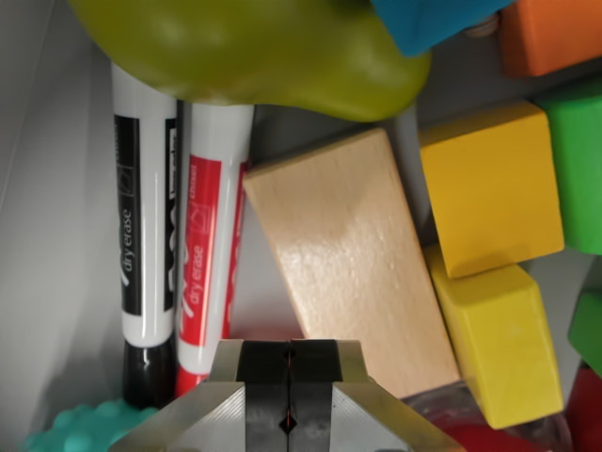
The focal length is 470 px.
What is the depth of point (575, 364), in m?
0.184
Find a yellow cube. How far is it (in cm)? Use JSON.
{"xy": [487, 165], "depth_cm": 12.8}
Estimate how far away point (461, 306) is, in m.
0.130
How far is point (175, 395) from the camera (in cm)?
17.5
